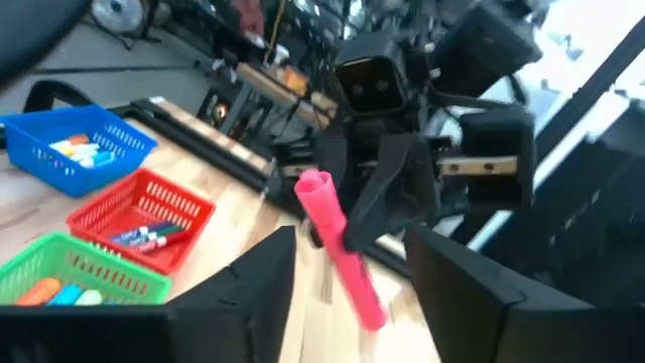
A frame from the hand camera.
what sideways move puts the gripper in line with the marker at pixel (338,247), in m? Format: JSON Positive means right.
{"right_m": -0.003}
Project the fingertip-to-marker at pixel (338,247) vector onto the approach axis: how long is it, in m? Format: JSON
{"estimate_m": 0.055}
Would you say the end effector should go up or down, in its camera view, to point directly at the marker at pixel (338,247)? Format: JSON
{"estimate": "down"}
